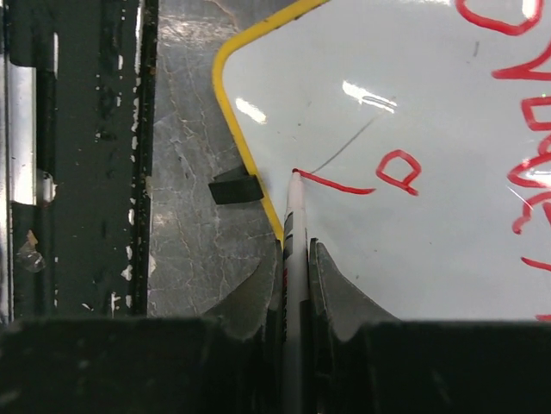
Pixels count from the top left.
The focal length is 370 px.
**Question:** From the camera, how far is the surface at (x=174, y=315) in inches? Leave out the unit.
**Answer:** 9.1

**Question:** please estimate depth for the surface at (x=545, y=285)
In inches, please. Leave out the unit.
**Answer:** 6.0

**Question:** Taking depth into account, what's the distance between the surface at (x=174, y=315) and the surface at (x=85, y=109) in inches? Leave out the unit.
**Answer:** 5.0

